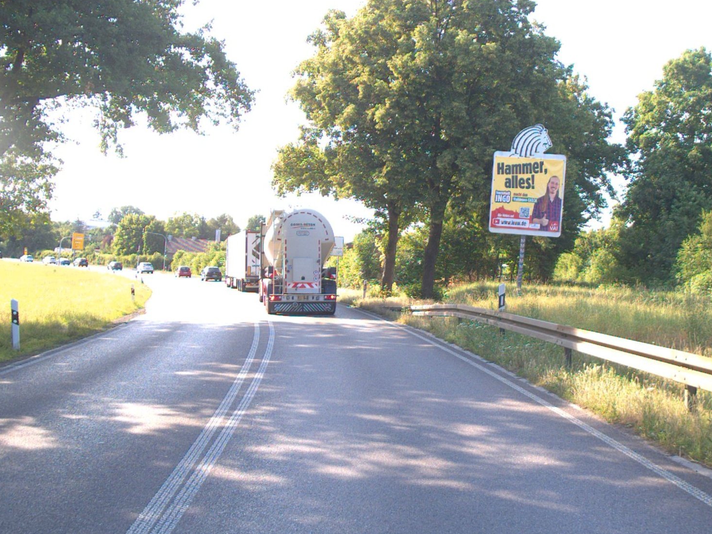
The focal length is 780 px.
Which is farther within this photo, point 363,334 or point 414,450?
point 363,334

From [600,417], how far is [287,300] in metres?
19.9

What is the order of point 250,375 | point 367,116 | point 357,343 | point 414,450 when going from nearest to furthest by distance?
point 414,450 < point 250,375 < point 357,343 < point 367,116

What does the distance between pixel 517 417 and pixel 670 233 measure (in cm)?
4425

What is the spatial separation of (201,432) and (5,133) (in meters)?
20.0

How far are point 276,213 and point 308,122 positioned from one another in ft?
22.1

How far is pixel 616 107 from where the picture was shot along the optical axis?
5821 centimetres

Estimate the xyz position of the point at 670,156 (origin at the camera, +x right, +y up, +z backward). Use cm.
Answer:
(2008, 669, -4939)

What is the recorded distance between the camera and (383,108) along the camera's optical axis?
29.0 metres

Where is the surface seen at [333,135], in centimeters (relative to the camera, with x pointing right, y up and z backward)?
(-89, 507, -3157)

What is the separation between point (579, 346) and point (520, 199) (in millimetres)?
16755

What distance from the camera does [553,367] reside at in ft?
38.1

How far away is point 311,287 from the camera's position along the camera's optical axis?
27984 millimetres

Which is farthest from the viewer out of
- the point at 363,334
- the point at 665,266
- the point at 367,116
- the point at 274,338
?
the point at 665,266

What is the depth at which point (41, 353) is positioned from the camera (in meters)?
15.2

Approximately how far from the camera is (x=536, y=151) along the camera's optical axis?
2732 centimetres

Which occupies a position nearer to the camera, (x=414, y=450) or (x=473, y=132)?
(x=414, y=450)

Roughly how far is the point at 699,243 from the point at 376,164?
63.8 ft

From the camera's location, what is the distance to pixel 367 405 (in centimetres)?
926

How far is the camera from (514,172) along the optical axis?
27.5 meters

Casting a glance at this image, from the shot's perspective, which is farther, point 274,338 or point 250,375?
point 274,338

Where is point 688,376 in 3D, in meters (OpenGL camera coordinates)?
(3.42, -1.08, -7.96)

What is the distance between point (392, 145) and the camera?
30478mm
